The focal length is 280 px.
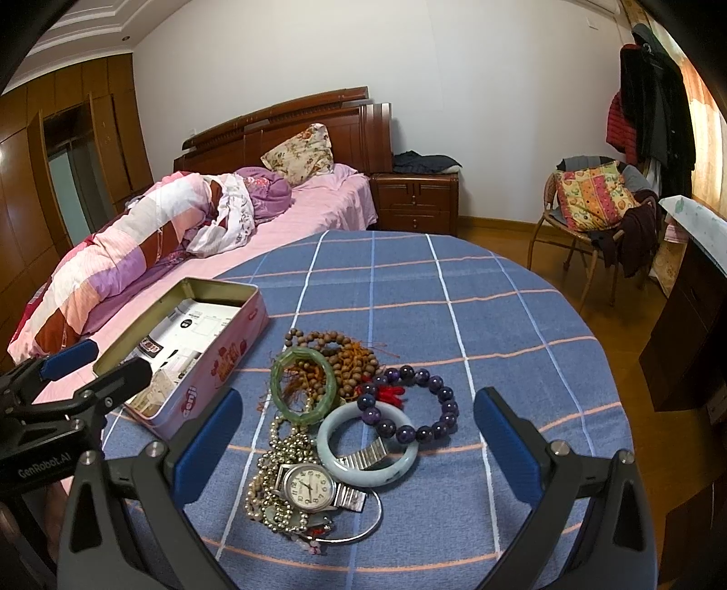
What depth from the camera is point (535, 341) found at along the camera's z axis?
24.1 cm

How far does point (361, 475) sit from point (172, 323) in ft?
1.057

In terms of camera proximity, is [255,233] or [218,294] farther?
[255,233]

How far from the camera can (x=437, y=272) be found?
1.184ft

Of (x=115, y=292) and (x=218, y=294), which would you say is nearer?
(x=218, y=294)

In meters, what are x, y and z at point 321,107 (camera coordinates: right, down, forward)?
(-0.220, -1.377, 1.516)

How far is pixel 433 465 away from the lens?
0.564 feet

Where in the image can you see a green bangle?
(303, 386)

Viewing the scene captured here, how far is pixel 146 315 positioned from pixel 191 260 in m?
0.741

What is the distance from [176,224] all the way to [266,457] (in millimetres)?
972

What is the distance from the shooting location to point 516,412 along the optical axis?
18.8 centimetres

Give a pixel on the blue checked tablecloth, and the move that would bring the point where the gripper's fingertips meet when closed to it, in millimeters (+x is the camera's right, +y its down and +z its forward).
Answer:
[454, 282], offset (126, -72, 209)

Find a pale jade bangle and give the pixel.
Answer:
(367, 445)

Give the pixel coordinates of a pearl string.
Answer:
[268,476]

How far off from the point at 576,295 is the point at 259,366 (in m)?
1.555

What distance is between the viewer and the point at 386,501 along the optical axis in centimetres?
15.6

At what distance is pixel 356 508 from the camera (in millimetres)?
151

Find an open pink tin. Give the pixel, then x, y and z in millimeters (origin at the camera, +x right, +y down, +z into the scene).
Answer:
[199, 363], at (-140, 48, 222)

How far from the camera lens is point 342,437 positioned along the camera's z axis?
20.3 cm

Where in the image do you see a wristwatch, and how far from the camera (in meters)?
[309,488], 0.154 meters

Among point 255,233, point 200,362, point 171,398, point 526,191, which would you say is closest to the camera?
point 171,398

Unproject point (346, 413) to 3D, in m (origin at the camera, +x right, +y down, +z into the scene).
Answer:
(-0.006, 0.079, 0.203)

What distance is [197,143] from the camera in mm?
1862
